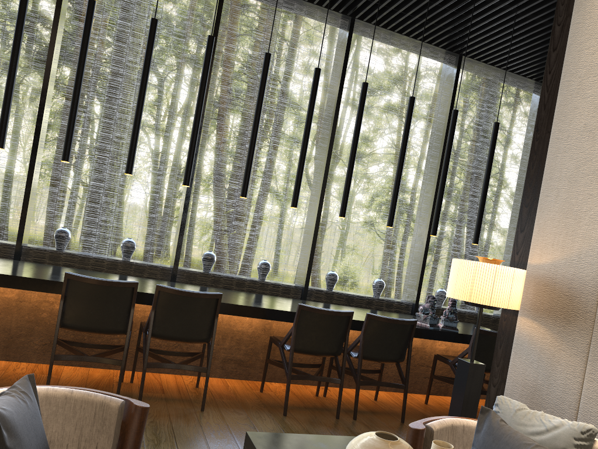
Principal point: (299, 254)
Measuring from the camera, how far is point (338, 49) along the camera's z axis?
6.16 meters

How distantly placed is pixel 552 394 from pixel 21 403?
91.8 inches

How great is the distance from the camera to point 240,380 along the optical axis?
4.54 metres

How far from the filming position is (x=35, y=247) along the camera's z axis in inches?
200

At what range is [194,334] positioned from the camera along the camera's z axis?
3.66m

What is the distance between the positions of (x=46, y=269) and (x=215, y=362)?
1593mm

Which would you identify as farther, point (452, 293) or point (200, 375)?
point (200, 375)

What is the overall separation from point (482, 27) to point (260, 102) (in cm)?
290

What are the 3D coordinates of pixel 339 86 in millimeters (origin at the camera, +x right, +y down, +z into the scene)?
(460, -1942, 5951)

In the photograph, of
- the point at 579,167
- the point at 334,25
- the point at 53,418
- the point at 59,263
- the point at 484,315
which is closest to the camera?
the point at 53,418

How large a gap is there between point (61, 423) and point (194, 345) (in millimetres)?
2555

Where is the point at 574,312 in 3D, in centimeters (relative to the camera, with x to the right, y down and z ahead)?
(134, 28, 251)

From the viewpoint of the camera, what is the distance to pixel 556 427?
2.07 meters

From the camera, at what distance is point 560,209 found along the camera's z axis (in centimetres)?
269

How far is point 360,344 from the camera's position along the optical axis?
4.06 metres

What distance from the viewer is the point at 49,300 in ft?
13.2

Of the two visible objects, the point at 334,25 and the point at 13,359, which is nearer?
the point at 13,359

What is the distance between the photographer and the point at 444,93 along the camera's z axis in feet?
21.2

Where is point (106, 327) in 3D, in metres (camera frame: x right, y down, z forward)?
(-1.29, 0.48, 3.47)

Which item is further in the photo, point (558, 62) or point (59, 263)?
point (59, 263)

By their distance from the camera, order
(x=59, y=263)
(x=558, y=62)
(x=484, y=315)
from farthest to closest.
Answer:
(x=484, y=315) → (x=59, y=263) → (x=558, y=62)

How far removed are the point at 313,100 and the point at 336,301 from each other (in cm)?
251

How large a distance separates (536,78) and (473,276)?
17.2 feet
